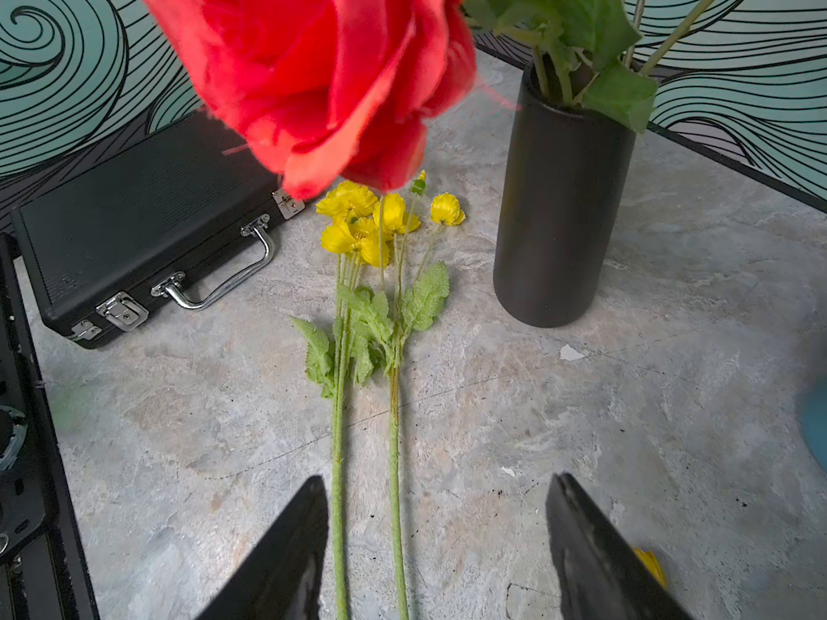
the black vase located at <570, 149> alignment move from the gripper axis (cm; count left and down as positive) = [-8.3, -4.3]
end effector lateral offset to the shiny metal handle located at <167, 288> (cm; count left as positive) = 27.9
the shiny metal handle located at <167, 288> depth (cm) = 41.4
